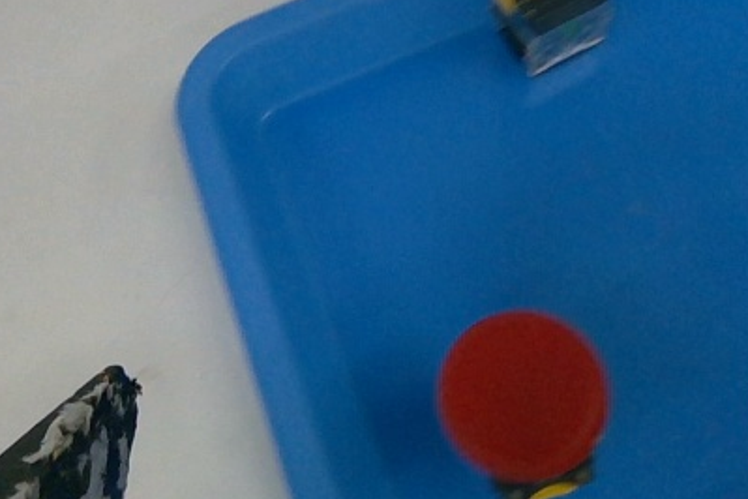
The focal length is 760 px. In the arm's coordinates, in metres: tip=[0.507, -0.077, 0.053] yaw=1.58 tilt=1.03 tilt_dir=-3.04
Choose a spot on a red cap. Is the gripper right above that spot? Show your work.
Red cap: at (523, 389)
Going straight down, the gripper lands at: (486, 470)
Gap right in the image ≈ 0.010 m
Gap up in the image ≈ 0.016 m
Image right, in the arm's axes = (cos(yaw), sin(yaw)) = (cos(1.58), sin(1.58)) = (-0.009, 1.000)
Image up, in the arm's axes = (-sin(yaw), cos(yaw)) = (-1.000, -0.009)
Move = gap right × image right + gap up × image up = 0.010 × (-0.009, 1.000) + 0.016 × (-1.000, -0.009) = (-0.016, 0.010) m
Goal = tip + move = (0.507, -0.077) + (-0.016, 0.010) = (0.491, -0.067) m
Distance to move = √((-0.016)² + 0.010²) = 0.019 m
Lined up (within 0.02 m)? 0.019 < 0.02, so yes
